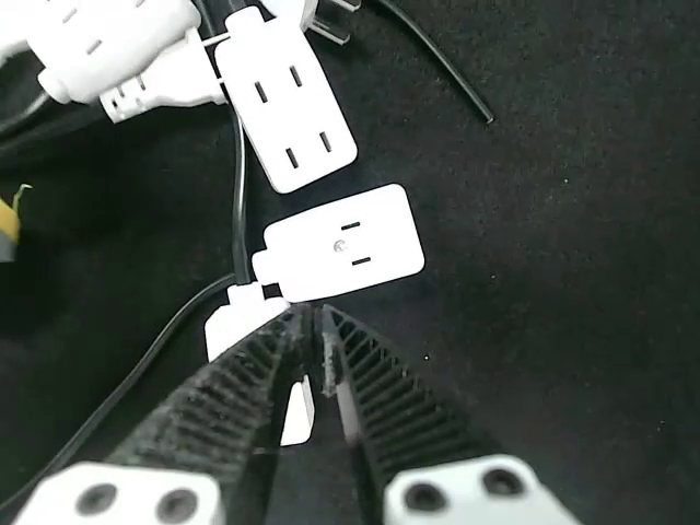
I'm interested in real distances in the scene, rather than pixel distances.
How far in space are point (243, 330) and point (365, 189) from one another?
66mm

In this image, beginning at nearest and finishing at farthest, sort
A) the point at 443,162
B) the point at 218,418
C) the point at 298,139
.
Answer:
the point at 218,418, the point at 298,139, the point at 443,162

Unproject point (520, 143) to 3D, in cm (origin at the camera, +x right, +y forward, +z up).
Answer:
(6.3, 17.8, 4.0)

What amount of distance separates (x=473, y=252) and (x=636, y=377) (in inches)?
3.08

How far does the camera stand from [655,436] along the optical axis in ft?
0.622

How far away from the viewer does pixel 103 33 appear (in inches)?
5.91

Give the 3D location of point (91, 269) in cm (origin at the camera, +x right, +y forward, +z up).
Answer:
(-9.2, 18.2, -0.5)

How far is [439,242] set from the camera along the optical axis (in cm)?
18.2

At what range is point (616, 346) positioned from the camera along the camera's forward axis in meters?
0.186

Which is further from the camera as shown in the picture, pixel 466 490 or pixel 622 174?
pixel 622 174

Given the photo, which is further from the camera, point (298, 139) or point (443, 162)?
point (443, 162)

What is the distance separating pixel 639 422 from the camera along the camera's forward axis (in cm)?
18.9

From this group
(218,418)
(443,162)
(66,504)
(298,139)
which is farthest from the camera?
(443,162)

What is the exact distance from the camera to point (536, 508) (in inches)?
2.85

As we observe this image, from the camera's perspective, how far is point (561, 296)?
184 mm

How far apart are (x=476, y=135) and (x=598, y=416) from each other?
11.5 cm

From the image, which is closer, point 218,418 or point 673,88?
point 218,418

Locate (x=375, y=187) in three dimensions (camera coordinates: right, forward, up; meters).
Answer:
(0.012, 0.179, 0.024)

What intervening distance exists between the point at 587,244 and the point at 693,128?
0.055 metres

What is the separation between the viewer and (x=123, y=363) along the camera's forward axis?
0.608 feet

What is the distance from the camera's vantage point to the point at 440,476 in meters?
0.077

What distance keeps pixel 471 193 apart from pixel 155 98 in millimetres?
112

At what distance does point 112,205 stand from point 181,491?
0.434 ft
